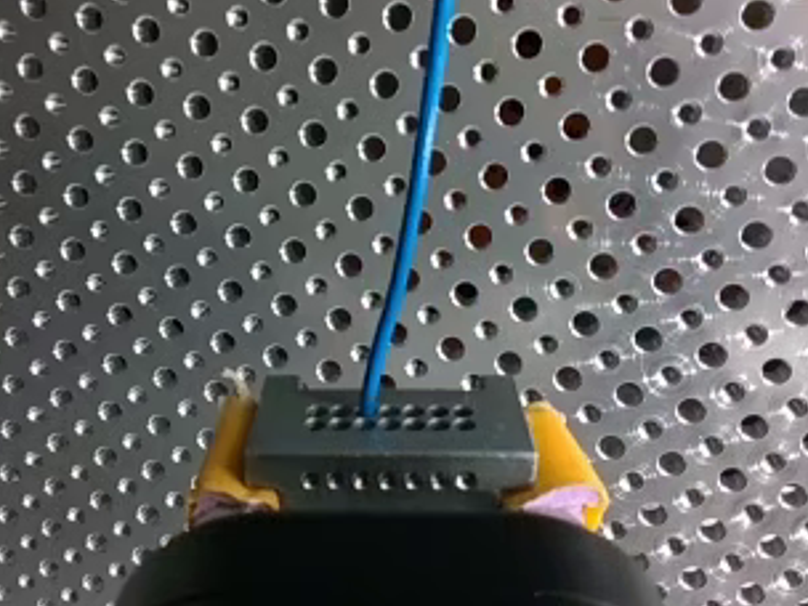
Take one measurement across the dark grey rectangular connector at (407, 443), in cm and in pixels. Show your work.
True size ≈ 4.0 cm
Opposite edges: (248, 443), (532, 443)
Size in pixels = 532 - 248 = 284 px
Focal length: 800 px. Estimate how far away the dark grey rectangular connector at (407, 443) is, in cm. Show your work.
Depth = focal length × true size / size in pixels = 800 × 4.0 / 284 = 11.3 cm
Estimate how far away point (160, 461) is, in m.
0.309
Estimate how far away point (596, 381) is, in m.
0.267
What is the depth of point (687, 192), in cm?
24.4
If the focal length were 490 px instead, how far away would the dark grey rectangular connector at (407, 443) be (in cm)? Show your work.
Depth = focal length × true size / size in pixels = 490 × 4.0 / 284 = 6.9 cm
